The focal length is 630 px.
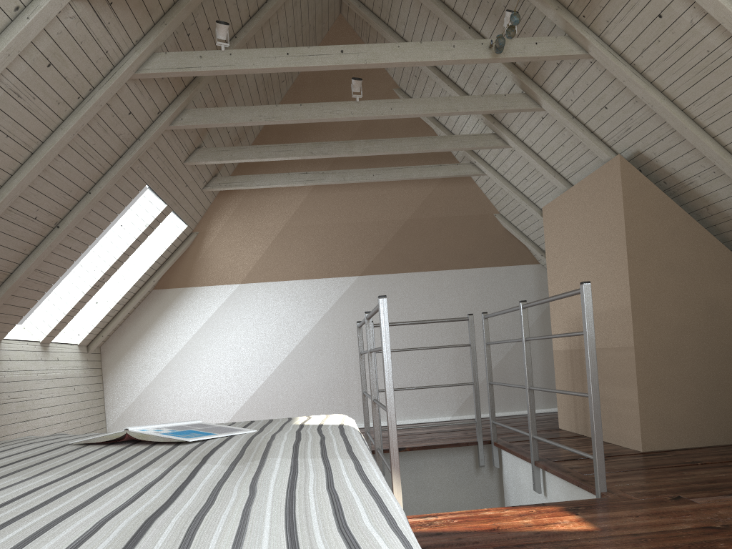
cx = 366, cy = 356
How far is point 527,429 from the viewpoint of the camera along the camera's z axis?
4.41m

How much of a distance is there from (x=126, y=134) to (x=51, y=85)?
708 millimetres

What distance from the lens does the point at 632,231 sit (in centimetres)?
324

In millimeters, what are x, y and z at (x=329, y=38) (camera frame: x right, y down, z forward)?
(-250, -2160, 4271)

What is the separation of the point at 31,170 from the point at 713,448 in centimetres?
343

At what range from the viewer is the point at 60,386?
437cm

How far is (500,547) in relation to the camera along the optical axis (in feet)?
6.12

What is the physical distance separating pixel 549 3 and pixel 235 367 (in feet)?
11.8

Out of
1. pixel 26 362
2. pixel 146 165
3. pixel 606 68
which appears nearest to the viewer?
pixel 606 68

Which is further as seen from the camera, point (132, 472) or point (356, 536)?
point (132, 472)

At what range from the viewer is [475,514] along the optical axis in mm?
2261

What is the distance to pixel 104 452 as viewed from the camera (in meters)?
1.05

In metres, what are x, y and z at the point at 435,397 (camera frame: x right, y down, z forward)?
(0.60, 0.36, 5.41)

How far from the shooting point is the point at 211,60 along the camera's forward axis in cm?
270

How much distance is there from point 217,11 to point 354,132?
182 cm

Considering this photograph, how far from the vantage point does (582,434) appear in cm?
398

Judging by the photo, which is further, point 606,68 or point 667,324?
point 667,324

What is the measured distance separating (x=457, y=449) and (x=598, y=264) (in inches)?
62.2

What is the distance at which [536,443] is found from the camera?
3221mm

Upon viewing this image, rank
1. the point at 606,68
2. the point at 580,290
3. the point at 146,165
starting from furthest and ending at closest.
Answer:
the point at 146,165 → the point at 606,68 → the point at 580,290

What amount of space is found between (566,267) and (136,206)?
2.83m

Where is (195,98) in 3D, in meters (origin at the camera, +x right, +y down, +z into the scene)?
(-0.92, -1.39, 3.39)

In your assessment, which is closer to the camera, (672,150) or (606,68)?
(606,68)
